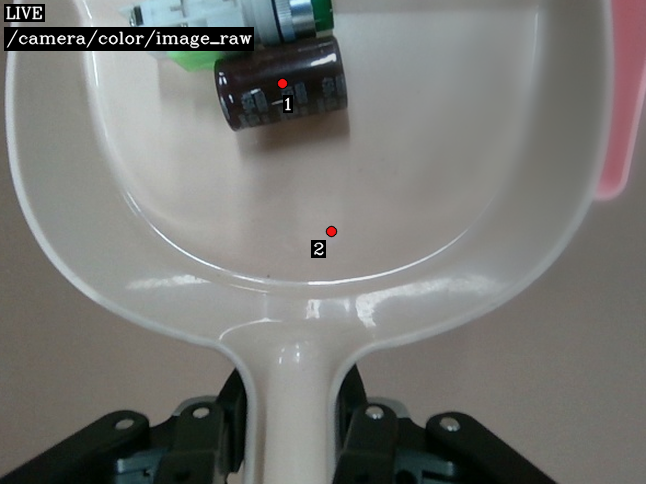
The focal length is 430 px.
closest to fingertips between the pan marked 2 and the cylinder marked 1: the pan
